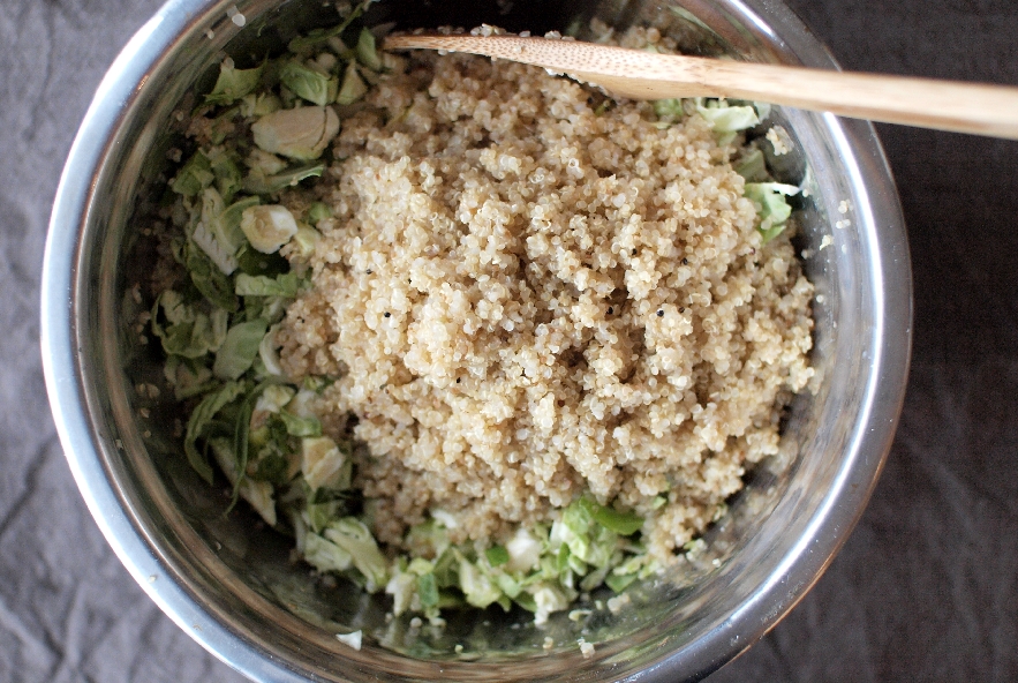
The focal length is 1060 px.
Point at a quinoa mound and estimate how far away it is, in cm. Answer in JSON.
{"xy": [543, 309], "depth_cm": 27.2}
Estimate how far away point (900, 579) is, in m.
0.325
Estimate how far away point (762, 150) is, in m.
0.292
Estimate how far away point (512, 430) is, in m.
0.275
